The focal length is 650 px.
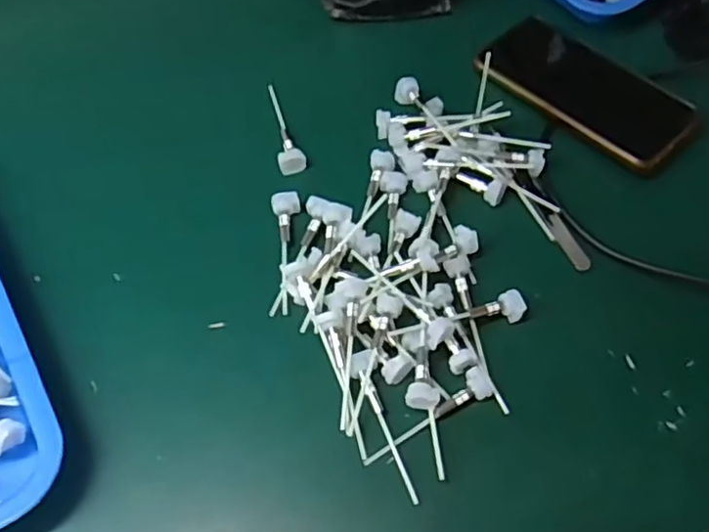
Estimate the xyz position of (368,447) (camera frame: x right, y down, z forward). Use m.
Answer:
(0.009, 0.105, 0.367)

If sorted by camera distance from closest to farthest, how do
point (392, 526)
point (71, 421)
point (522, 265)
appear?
1. point (392, 526)
2. point (71, 421)
3. point (522, 265)

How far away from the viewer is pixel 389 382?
0.383 meters

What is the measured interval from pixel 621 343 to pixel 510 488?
11.8 cm

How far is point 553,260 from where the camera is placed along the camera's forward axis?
427mm

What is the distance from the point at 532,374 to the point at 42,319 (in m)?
0.306

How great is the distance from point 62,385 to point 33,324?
0.157 ft

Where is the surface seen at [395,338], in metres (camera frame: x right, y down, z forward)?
(0.026, 0.046, 0.396)

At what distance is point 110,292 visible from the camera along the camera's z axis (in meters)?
0.434

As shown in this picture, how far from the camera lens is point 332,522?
34.9 centimetres

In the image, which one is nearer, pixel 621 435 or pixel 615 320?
pixel 621 435

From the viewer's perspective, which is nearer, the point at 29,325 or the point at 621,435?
the point at 621,435

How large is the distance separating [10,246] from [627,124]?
468 mm

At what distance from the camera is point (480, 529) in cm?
34.3

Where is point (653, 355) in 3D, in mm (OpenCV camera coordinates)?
(187, 57, 391)

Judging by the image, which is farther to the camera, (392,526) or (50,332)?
(50,332)

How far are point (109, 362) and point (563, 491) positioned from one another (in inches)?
11.04

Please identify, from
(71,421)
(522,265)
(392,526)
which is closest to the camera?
(392,526)

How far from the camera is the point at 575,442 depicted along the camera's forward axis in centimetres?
36.6

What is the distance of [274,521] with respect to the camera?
350 millimetres

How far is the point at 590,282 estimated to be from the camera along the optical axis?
1.380 ft

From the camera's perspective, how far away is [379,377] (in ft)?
1.263

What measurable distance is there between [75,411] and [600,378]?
12.36 inches
